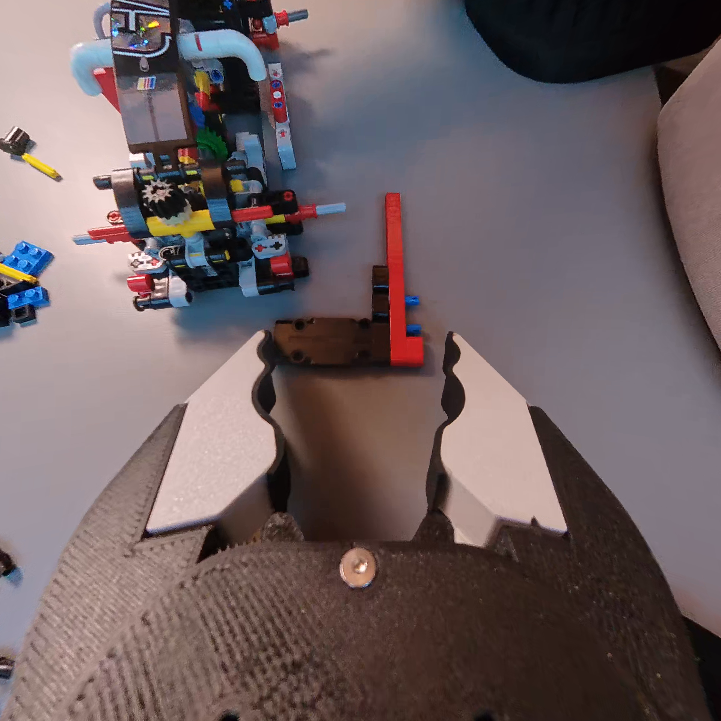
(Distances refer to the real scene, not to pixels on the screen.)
The straight-line distance between pixel (297, 359) and pixel (182, 277) is 6.1 cm.
The Euclidean distance from pixel (13, 355) to pixel (397, 423) measures 19.2 cm.
The distance between the lens and pixel (182, 277) is 13.3 cm.
